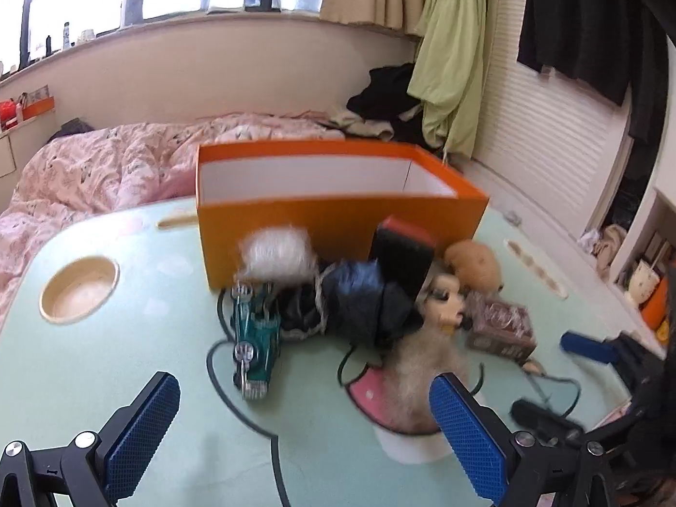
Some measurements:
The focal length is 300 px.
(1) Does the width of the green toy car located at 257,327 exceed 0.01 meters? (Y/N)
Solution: Y
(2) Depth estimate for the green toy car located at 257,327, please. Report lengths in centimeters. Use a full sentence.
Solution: From the viewpoint of this photo, the green toy car located at 257,327 is 15.0 centimeters away.
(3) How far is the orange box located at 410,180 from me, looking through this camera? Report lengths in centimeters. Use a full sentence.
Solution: The orange box located at 410,180 is at a depth of 30.8 centimeters.
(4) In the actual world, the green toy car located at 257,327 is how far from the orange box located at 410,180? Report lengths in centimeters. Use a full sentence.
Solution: From the green toy car located at 257,327 to the orange box located at 410,180 it is 26.0 centimeters.
